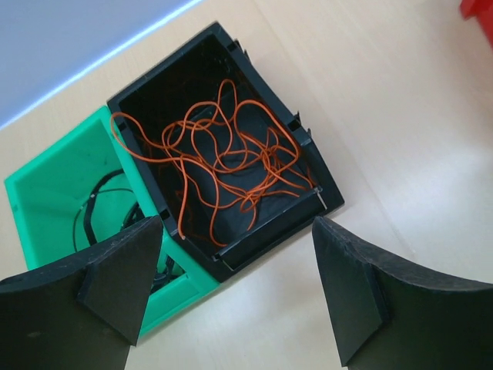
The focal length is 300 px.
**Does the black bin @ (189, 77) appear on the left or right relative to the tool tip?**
left

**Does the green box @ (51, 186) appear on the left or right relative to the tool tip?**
left

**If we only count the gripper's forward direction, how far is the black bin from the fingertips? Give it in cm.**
17.2

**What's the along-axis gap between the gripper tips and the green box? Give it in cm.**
10.7

